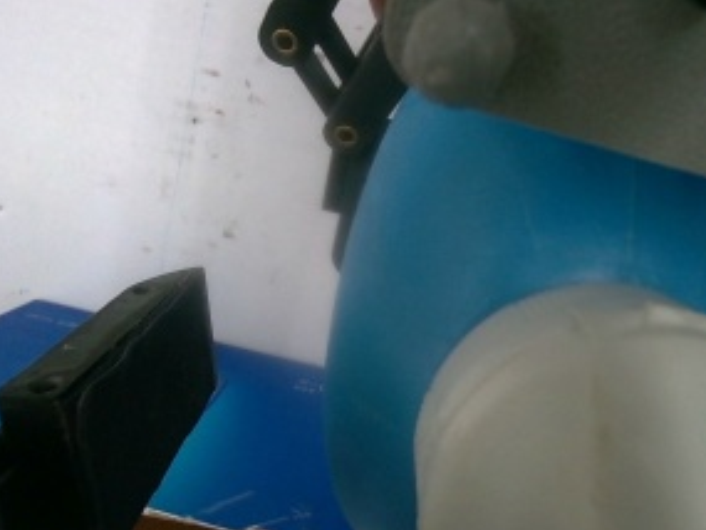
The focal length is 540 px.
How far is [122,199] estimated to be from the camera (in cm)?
37.1

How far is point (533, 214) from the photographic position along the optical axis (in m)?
0.061

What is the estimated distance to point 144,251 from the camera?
0.379 meters

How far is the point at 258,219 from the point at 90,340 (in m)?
0.293

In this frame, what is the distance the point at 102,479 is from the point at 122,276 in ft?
1.113

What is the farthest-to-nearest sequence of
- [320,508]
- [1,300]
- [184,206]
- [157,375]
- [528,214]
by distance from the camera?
[1,300], [184,206], [320,508], [157,375], [528,214]

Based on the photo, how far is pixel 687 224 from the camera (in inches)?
2.35

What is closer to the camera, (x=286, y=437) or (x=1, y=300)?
(x=286, y=437)

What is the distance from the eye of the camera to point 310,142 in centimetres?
34.9

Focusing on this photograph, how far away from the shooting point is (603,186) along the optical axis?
0.196 feet

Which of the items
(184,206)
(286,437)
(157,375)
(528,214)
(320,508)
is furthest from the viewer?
(184,206)

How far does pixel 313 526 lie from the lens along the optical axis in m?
0.242

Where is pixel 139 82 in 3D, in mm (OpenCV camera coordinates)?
(-134, -116, 349)

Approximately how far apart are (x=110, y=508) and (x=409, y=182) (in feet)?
0.189

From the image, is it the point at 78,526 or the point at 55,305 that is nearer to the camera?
the point at 78,526

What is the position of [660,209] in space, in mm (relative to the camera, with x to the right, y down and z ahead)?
(36, -6, 59)

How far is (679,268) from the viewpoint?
0.194 feet

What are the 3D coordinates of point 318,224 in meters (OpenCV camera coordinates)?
(-0.022, -0.027, 0.363)

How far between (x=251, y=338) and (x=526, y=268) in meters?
0.344

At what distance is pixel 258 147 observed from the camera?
1.158 ft

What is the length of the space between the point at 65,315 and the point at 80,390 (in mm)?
351

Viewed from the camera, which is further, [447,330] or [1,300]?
[1,300]
